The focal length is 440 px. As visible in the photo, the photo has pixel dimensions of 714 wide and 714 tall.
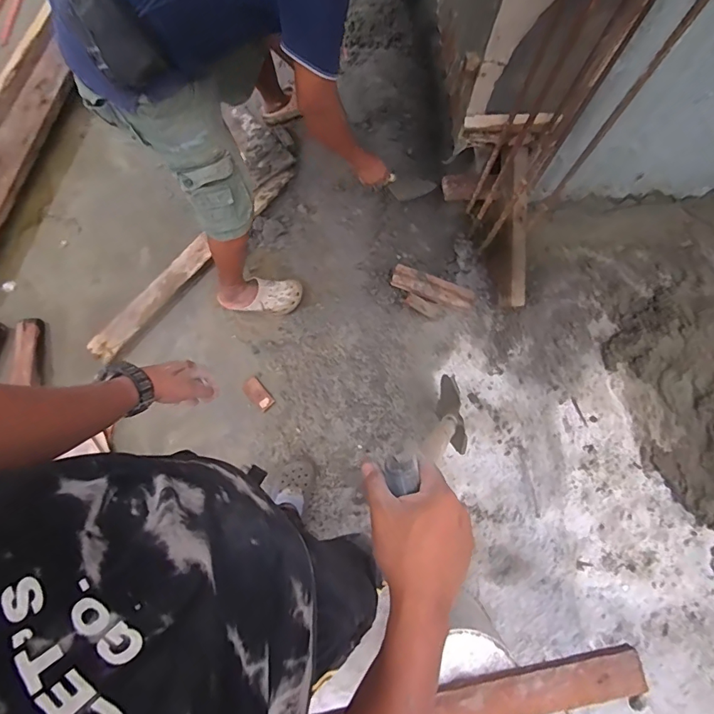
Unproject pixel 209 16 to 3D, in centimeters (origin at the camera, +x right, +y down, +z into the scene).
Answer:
(-27.4, -63.1, 80.7)

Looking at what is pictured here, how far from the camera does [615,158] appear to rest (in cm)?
124.3

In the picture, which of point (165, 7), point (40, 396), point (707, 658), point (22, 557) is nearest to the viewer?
point (22, 557)

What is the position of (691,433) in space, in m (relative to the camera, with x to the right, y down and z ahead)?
(1.038, 0.236, 1.352)

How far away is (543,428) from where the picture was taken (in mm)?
1387

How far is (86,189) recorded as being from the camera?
1565 millimetres

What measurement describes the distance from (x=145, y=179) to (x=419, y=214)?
39.36 inches

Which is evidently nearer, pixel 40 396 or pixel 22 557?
pixel 22 557

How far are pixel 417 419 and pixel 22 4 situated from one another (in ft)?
6.936

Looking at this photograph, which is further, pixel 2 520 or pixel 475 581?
pixel 475 581

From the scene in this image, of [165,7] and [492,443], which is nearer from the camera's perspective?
[165,7]

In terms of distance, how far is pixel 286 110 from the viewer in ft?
5.166

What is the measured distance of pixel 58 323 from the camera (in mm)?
1516

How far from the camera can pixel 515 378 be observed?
56.31 inches

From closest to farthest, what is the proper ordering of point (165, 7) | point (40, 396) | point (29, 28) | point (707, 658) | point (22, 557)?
point (22, 557) → point (40, 396) → point (165, 7) → point (707, 658) → point (29, 28)

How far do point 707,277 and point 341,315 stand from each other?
1212mm

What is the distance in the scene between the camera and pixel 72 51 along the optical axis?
84.6cm

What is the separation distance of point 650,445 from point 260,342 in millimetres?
1283

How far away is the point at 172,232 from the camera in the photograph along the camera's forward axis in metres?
1.574

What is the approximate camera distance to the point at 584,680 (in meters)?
0.862

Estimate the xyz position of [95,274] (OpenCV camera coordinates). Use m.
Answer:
(-0.927, -0.293, 1.545)

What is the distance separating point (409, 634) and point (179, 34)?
1015 mm

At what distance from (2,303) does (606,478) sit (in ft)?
6.690
